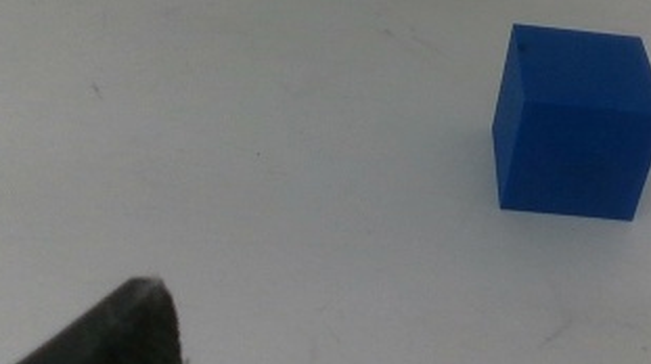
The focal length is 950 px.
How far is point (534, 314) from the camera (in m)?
0.32
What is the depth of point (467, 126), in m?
0.40
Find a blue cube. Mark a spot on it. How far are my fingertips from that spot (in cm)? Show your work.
Where the fingertips would meet: pixel (474, 340), depth ≈ 11.9 cm
Blue cube: pixel (580, 111), depth ≈ 32.9 cm
Ahead = object depth − fingertip depth = 32.9 − 11.9 = 21.0 cm
Right of the fingertips ≈ 4.9 cm
Down from the fingertips ≈ -2.3 cm
Total distance = √(ahead² + right² + down²) = √(21.0² + 4.9² + (-2.3)²) = 21.7 cm
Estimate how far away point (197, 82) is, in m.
0.40
